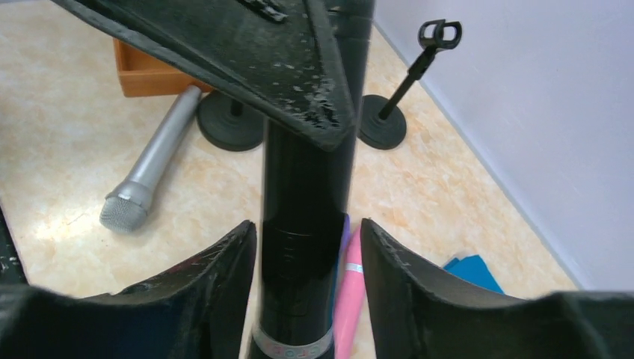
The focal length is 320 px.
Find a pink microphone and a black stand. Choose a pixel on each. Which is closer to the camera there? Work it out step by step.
Pink microphone: at (348, 304), depth ≈ 40.7 cm
Black stand: at (383, 123), depth ≈ 57.6 cm
Depths: 40.7 < 57.6
Answer: pink microphone
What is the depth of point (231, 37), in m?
0.081
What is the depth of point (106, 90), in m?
0.466
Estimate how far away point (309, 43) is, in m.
0.081
